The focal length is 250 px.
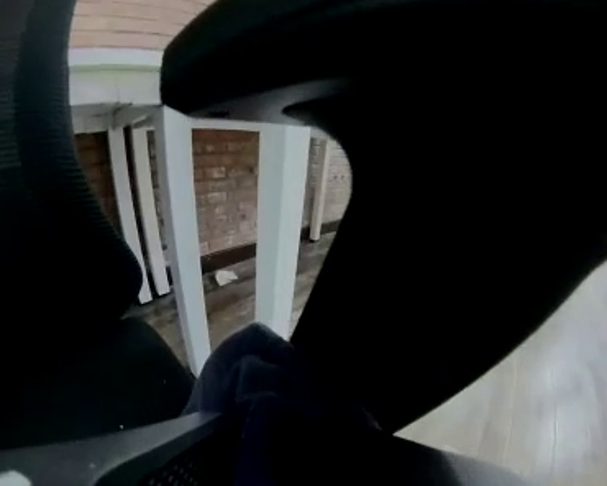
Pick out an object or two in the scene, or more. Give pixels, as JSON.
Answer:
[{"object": "dark blue cloth", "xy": [255, 389]}]

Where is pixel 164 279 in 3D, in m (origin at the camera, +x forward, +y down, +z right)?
(0.923, 0.139, -0.572)

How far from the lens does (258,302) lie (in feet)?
1.446

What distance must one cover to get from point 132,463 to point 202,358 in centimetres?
61.9

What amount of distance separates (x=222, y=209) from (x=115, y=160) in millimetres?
545

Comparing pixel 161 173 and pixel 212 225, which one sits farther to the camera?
pixel 212 225

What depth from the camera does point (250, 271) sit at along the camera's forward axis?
49.17 inches

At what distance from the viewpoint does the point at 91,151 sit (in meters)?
0.646

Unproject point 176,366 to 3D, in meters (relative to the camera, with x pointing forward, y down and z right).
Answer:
(0.159, 0.094, -0.097)

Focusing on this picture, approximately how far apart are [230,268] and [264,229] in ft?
3.063

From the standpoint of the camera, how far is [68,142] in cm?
11.5

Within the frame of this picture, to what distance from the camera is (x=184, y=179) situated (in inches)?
16.14

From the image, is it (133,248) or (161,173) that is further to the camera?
(133,248)

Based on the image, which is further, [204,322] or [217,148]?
[217,148]

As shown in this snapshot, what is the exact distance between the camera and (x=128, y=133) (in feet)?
2.240

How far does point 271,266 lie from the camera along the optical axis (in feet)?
1.299

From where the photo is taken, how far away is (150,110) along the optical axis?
1.166ft

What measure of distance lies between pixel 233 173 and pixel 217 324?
27.54 inches
